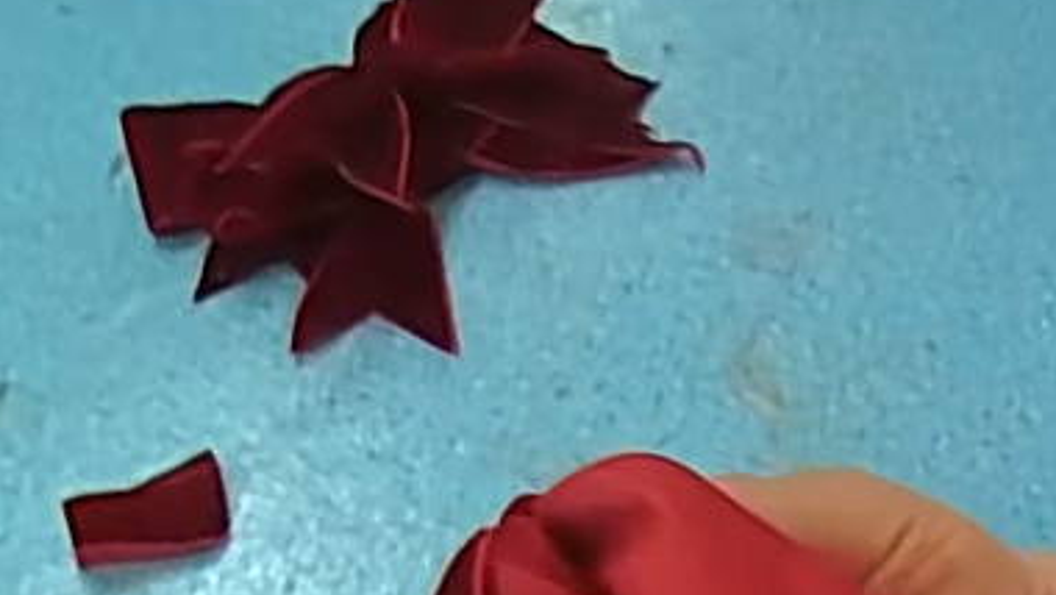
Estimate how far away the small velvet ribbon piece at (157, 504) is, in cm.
35.3
